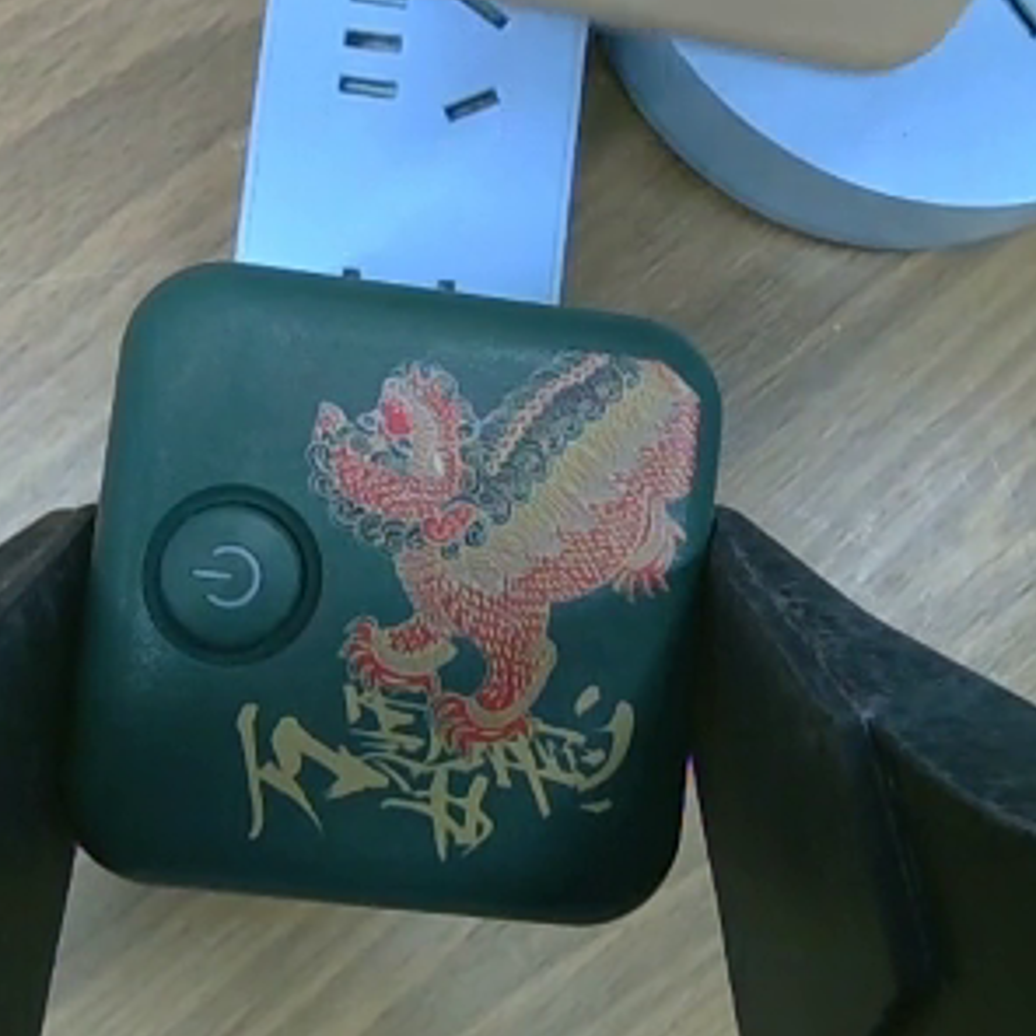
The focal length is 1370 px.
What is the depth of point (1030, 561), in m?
0.218
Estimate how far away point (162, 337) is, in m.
0.123
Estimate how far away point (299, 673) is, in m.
0.120
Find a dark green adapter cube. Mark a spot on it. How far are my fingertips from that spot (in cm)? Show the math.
Where the fingertips would meet: pixel (396, 533), depth ≈ 14.9 cm
Dark green adapter cube: pixel (407, 519), depth ≈ 12.2 cm
Ahead = object depth - fingertip depth = 12.2 - 14.9 = -2.7 cm
Right of the fingertips ≈ 0.2 cm
Down from the fingertips ≈ -0.4 cm
Total distance = √(ahead² + right² + down²) = √((-2.7)² + 0.2² + (-0.4)²) = 2.7 cm
